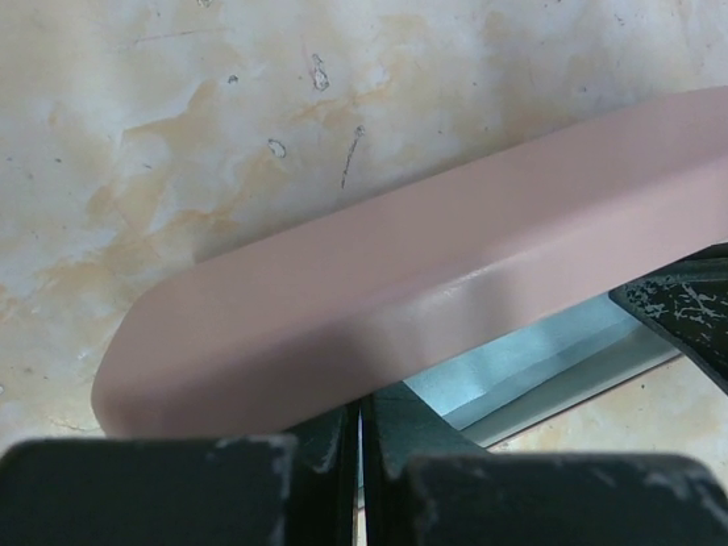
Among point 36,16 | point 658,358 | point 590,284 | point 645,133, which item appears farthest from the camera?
point 658,358

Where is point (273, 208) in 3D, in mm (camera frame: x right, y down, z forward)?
(-27, -19, 151)

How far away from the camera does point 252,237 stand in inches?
5.93

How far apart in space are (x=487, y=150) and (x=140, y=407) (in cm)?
12.9

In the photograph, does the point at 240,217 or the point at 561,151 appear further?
the point at 240,217

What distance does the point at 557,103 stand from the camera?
168 mm

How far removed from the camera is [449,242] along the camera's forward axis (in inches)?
3.48

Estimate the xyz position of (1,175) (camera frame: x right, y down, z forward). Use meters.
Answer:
(-0.097, -0.026, 0.137)

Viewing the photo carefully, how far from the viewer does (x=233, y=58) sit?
0.483ft

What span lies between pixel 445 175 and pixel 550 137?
34 millimetres

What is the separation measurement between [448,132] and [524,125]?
26 millimetres

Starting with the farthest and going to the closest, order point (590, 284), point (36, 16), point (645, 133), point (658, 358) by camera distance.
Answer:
point (658, 358)
point (36, 16)
point (645, 133)
point (590, 284)

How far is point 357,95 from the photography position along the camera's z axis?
155 millimetres

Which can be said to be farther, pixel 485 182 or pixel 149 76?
pixel 149 76

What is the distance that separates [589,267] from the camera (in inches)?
3.16

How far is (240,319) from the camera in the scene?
0.087 metres

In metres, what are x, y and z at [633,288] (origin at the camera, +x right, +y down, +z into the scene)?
(0.081, 0.005, 0.155)

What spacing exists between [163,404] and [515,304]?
0.180 feet

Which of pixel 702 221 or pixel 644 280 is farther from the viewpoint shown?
pixel 644 280

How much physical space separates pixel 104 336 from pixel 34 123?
0.061 m

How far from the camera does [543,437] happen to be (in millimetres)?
174

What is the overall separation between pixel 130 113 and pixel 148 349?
0.085m

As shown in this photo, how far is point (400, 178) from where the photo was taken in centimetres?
15.9
